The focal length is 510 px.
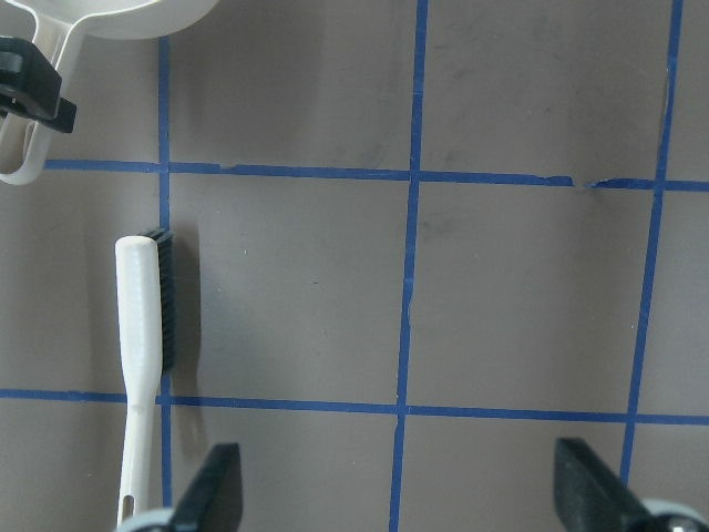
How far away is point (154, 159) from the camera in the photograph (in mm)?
499

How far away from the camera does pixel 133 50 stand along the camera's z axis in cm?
48.3

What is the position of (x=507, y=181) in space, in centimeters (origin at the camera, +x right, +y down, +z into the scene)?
(14.3, -7.9, 49.8)

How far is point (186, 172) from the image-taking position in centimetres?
50.1

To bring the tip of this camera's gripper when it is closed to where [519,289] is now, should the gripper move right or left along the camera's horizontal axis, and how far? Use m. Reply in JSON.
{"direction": "right", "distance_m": 0.147}

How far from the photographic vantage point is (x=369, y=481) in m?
0.54

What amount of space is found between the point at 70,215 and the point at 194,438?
26.1 cm

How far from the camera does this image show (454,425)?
1.753 feet

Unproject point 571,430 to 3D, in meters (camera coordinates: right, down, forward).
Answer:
(0.219, 0.175, 0.533)

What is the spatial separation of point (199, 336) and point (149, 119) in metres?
0.22

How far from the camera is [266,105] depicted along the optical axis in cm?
49.1

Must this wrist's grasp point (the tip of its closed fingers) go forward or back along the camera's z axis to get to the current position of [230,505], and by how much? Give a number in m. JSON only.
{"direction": "back", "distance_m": 0.026}

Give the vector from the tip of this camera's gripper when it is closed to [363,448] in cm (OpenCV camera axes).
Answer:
(-0.8, 13.6, 37.9)

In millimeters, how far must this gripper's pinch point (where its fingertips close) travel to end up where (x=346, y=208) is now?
363

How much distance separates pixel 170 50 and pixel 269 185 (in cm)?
15.6

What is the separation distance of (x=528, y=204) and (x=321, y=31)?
258 millimetres

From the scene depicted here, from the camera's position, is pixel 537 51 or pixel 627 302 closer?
pixel 537 51

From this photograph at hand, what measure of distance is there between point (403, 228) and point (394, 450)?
0.767ft

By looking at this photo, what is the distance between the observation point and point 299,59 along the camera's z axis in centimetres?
48.4

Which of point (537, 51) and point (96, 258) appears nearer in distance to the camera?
point (537, 51)

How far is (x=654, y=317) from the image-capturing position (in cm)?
51.5

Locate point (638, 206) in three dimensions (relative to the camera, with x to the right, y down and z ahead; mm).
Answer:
(271, -54, 499)

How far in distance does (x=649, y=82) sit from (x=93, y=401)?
0.64 m

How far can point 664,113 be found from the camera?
1.596 ft
